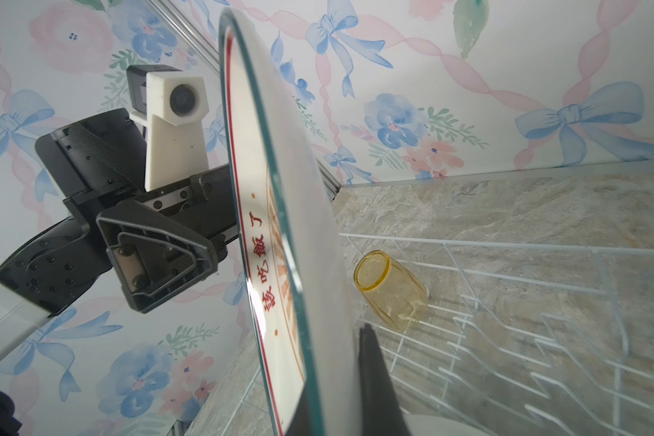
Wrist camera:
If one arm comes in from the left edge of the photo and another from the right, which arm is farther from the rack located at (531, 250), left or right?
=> left
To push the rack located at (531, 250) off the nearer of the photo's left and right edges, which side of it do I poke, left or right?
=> left
